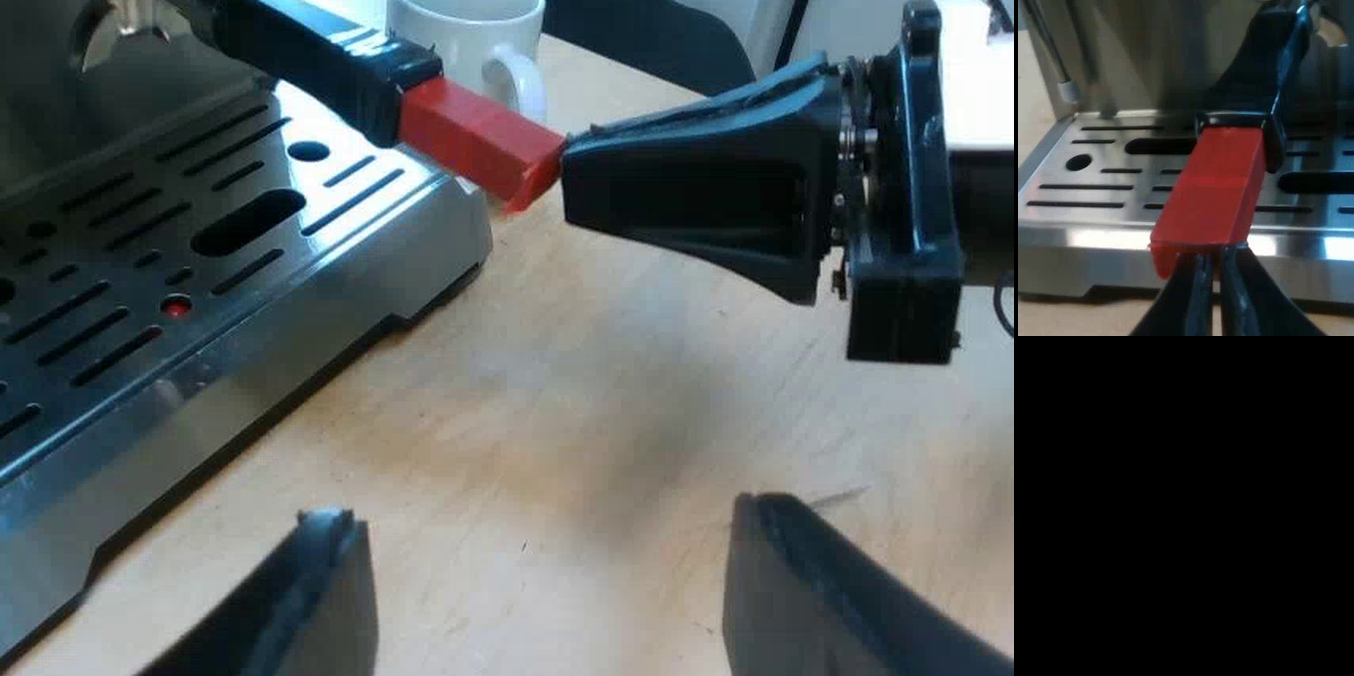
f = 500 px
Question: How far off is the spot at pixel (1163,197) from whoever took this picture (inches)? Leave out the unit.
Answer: 11.6

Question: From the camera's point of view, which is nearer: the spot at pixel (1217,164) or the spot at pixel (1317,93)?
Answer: spot at pixel (1217,164)

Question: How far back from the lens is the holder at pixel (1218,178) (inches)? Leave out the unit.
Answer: 5.1

